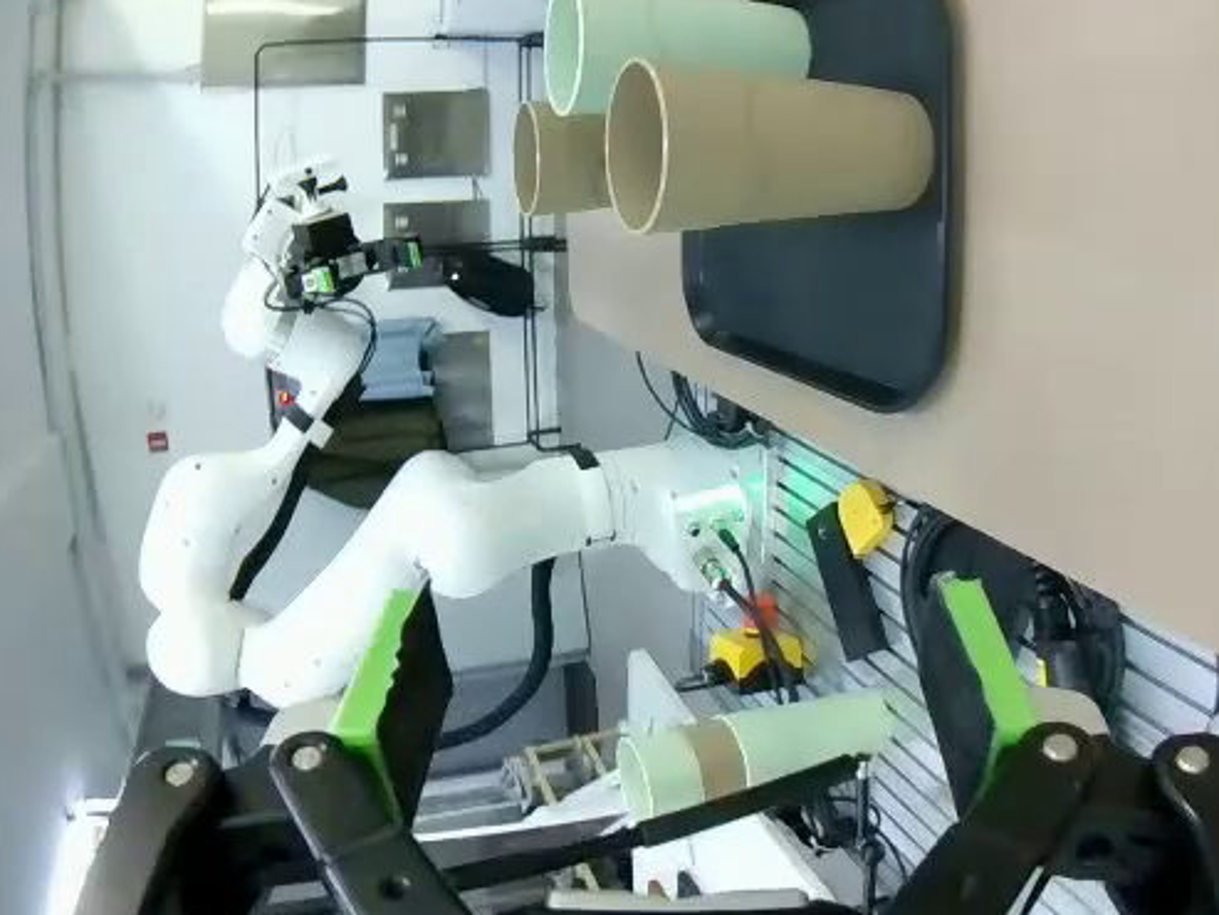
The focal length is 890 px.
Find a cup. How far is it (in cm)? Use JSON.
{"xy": [602, 23], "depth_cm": 49.1}
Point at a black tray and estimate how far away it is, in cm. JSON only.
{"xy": [839, 300], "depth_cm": 55.9}
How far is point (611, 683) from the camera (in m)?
4.34
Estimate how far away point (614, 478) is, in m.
0.98
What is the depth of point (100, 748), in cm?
380.7
